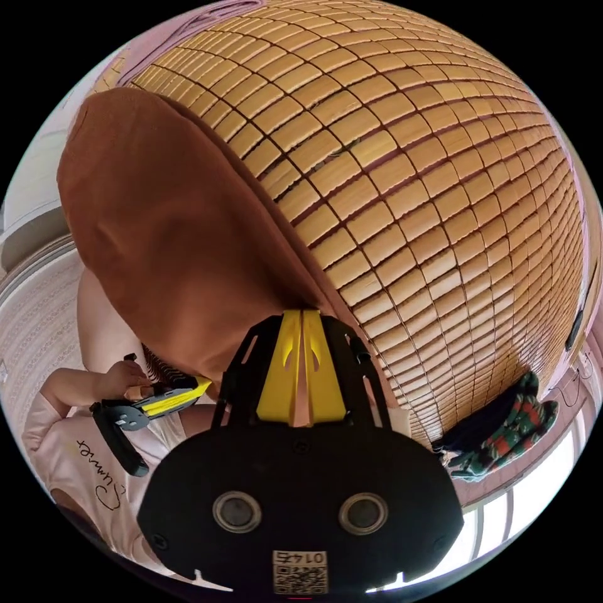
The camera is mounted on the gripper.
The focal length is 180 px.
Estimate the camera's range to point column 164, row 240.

Point column 164, row 240 appears at a camera distance of 11.4 cm.

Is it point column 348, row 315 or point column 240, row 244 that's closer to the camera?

Comparing how far point column 348, row 315 and point column 240, row 244 are from the camera, the nearer is point column 240, row 244.

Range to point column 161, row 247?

Along the camera's viewing axis, point column 161, row 247 is 11.7 cm out.

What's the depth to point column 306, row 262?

The depth of point column 306, row 262 is 12.4 cm.

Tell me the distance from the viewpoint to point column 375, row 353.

The range from the camera to point column 375, row 353 is 16.1 cm.

